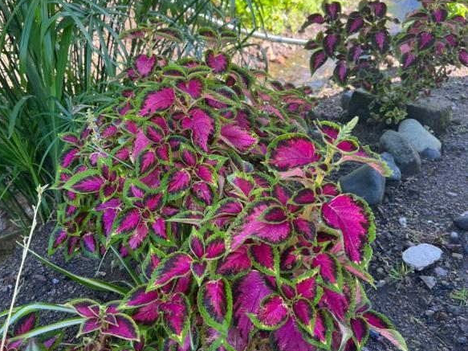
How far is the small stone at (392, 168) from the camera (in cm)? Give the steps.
Endpoints: (386, 152), (395, 182)
Physical size ≈ 11.0 cm
Apparent size = √((395 − 386)² + (182 − 152)²) = 31 px
Focal length ≈ 530 px
Distance = focal length × physical size / apparent size = 530 × 11.0 / 31 = 188.1 cm
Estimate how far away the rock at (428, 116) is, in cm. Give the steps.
Endpoints: (408, 104), (448, 129)
Physical size ≈ 19.5 cm
Apparent size = √((448 − 408)² + (129 − 104)²) = 47 px
Distance = focal length × physical size / apparent size = 530 × 19.5 / 47 = 219.9 cm
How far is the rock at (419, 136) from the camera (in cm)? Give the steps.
Endpoints: (406, 119), (439, 152)
Physical size ≈ 18.5 cm
Apparent size = √((439 − 406)² + (152 − 119)²) = 47 px
Distance = focal length × physical size / apparent size = 530 × 18.5 / 47 = 208.6 cm
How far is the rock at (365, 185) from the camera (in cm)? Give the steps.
Endpoints: (341, 178), (382, 200)
Physical size ≈ 15.5 cm
Apparent size = √((382 − 341)² + (200 − 178)²) = 47 px
Distance = focal length × physical size / apparent size = 530 × 15.5 / 47 = 174.8 cm
